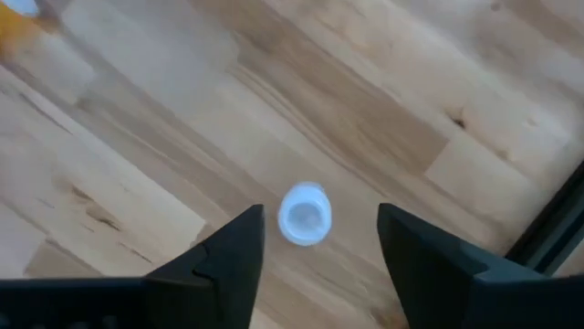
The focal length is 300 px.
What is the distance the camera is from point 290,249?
23.6 centimetres

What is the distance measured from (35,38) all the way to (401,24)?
29.6 cm

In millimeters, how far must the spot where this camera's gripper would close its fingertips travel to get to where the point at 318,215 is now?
123

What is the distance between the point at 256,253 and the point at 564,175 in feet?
0.84

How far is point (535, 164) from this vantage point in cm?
22.5

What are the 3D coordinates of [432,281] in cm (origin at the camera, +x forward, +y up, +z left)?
(7.1, -2.8, -3.3)

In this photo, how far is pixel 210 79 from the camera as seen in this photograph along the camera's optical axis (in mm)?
235

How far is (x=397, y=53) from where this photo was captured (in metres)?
0.23

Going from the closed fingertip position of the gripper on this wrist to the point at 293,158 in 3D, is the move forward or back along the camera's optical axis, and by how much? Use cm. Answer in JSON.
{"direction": "forward", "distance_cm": 12.4}

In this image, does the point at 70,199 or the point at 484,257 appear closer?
the point at 484,257

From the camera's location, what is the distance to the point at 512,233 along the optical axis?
22.7 cm

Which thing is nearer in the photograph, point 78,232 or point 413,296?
point 413,296

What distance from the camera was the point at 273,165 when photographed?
0.23 meters

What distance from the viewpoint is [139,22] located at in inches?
9.27

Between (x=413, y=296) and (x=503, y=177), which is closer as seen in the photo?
(x=413, y=296)

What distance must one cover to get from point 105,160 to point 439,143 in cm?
26.8

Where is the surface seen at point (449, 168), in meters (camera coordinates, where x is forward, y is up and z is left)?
(0.228, -0.003, -0.117)

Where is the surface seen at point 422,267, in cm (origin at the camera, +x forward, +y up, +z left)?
(7.6, -2.6, -3.2)

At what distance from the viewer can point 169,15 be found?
23.4 centimetres

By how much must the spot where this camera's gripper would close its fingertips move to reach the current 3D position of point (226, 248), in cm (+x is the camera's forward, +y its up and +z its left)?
(-3.9, -0.1, 2.8)

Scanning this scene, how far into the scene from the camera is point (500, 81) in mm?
224

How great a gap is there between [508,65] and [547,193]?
0.337 ft

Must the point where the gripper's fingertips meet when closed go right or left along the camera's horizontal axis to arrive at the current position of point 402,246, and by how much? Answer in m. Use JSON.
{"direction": "right", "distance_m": 0.020}

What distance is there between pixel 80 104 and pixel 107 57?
45 mm

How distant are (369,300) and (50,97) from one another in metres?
0.31
